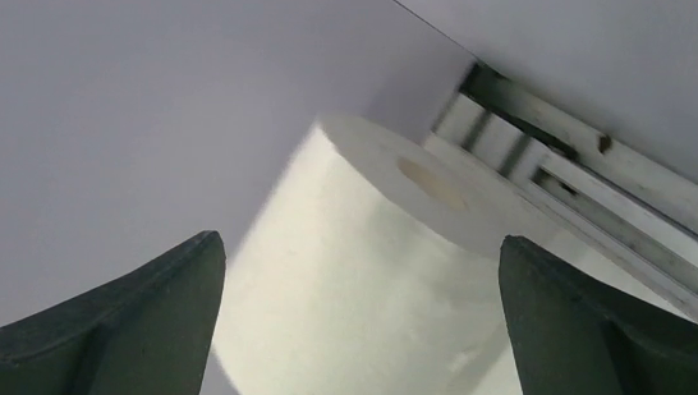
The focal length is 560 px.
Question: i need the depth for point (460,91)
Give it in centimeters. Tell me briefly.
Answer: In camera coordinates, point (460,91) has a depth of 31.7 cm.

Question: How far does point (488,371) lie from the point of view of this shot? Give it in centimeters. Tell me briefly.
Answer: The distance between the lens and point (488,371) is 25.8 cm.

Question: what is distance of point (434,308) to the camera
Give it in centimeters. Tell me briefly.
Answer: From where the picture was taken, point (434,308) is about 19.4 cm away.

Question: Point (399,354) and point (460,91): distance? Give it in centimeters. Tell me briefly.
Answer: Taking depth into account, point (399,354) and point (460,91) are 17.2 cm apart.

Question: Depth estimate for point (601,356), please. Give it in centimeters. Tell me briefly.
Answer: Point (601,356) appears at a camera distance of 8.5 cm.

Question: Is point (522,166) or point (464,283) the nearer one? Tell me briefly.
Answer: Between point (522,166) and point (464,283), the one that comes first in depth is point (464,283).

